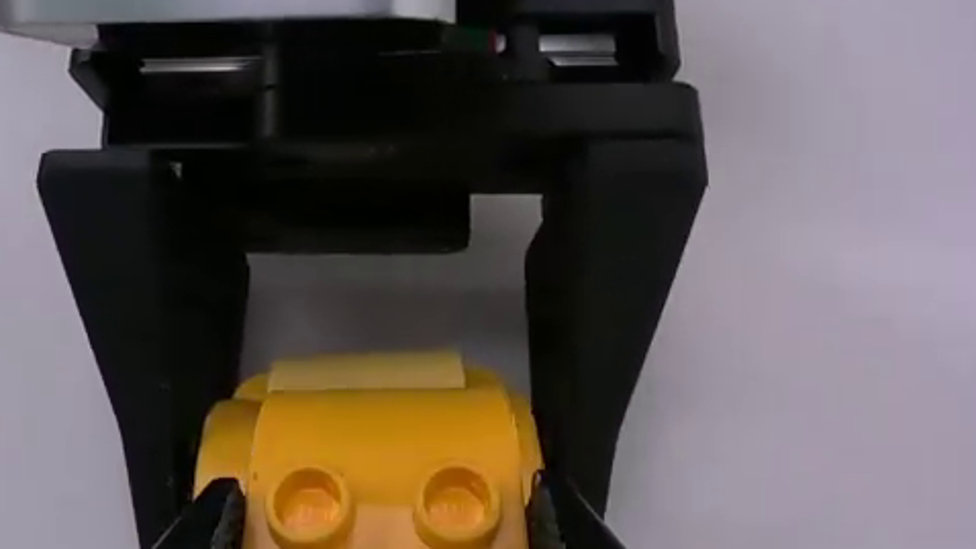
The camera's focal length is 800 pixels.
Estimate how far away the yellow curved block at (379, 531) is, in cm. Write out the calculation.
Physical span ≈ 3.2 cm
Opposite edges: (243, 534), (528, 528)
Span in pixels = √((528 − 243)² + (534 − 528)²) = 285 px
Distance from the camera = focal length × physical span ÷ span in pixels = 800 × 3.2 ÷ 285 = 9.0 cm
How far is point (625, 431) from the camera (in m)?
0.164
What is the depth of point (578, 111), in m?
0.121
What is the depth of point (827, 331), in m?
0.180
